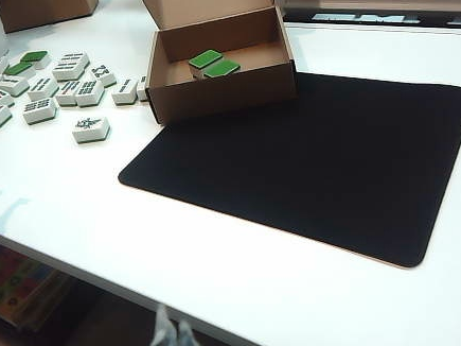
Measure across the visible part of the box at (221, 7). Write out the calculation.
Physical size ≈ 19.7 cm
Edges: (152, 16), (273, 1)
Size in the image = sqrt((273 - 152)^2 + (16 - 1)^2) = 122 px
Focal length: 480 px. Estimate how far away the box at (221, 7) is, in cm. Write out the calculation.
Depth = focal length * physical size / size in the image = 480 * 19.7 / 122 = 77.5 cm
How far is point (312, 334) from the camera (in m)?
0.393
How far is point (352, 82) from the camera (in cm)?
66.1
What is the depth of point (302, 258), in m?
0.453
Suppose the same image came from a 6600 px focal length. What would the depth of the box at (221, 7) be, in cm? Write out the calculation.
Depth = focal length * physical size / size in the image = 6600 * 19.7 / 122 = 1065.7 cm
